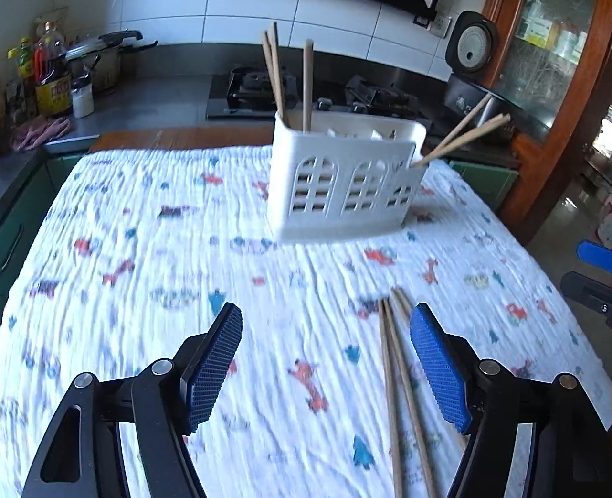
How far is the white holder at pixel (x=347, y=184) from me, looking through this camera, in cm?
Answer:
31.4
Camera distance of the cloth at pixel (x=171, y=258), in cm?
Answer:
31.1
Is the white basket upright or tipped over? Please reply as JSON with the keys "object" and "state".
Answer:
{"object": "white basket", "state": "upright"}
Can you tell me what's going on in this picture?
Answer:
A two-fingered gripper with blue pads hovers over a patterned white cloth where a white basket and several chopsticks sit, with a kitchen counter and stove behind.
What is the distance between the white holder at pixel (x=347, y=184) and the cloth at pixel (x=171, y=258), measured point to point, in cm?
Answer:
21.6
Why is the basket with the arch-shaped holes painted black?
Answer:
It's actually white, not black.
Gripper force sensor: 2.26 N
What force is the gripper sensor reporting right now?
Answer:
2.26 N
Which one is farther, camera-wise: point (x=517, y=233) or point (x=184, y=252)?
Answer:
point (x=517, y=233)
